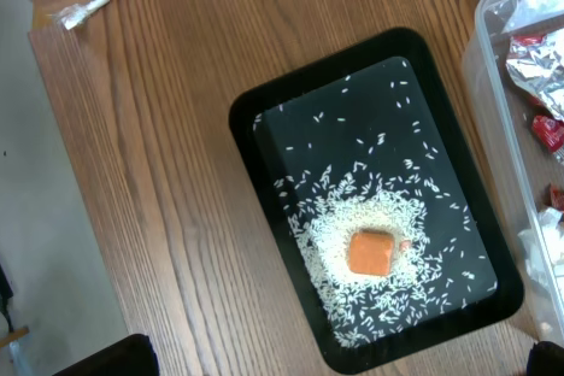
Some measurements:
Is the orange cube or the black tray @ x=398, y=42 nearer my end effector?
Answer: The orange cube
